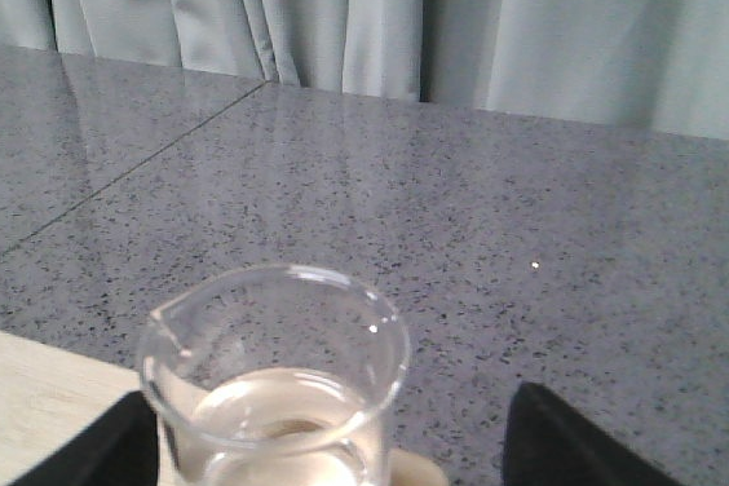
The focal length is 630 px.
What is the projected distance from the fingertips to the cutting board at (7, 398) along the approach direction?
approximately 0.059 meters
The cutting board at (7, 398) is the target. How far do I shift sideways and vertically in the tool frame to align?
left by 0.095 meters / down by 0.030 meters
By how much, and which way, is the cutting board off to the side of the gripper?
left by 0.095 meters
